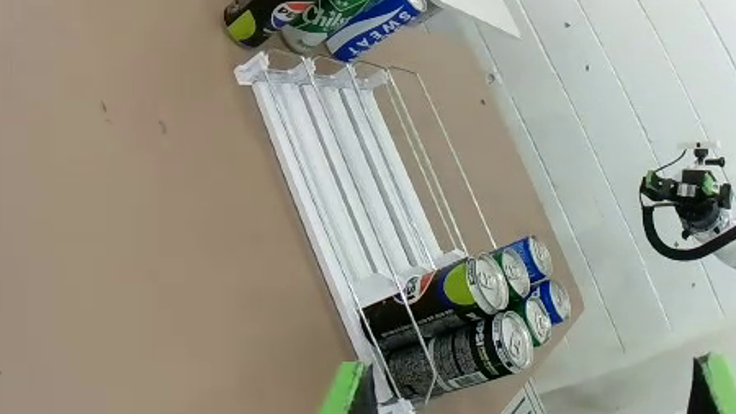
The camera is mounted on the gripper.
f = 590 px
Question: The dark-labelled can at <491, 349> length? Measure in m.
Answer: Maybe 0.131 m.

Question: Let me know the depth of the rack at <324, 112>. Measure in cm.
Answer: It's roughly 65.7 cm from the lens.

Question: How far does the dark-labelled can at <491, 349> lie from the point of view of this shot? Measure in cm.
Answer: Depth: 48.7 cm.

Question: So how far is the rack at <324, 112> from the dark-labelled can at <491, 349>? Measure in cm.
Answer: ~32.9 cm

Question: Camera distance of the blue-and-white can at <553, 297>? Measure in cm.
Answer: Depth: 63.9 cm.

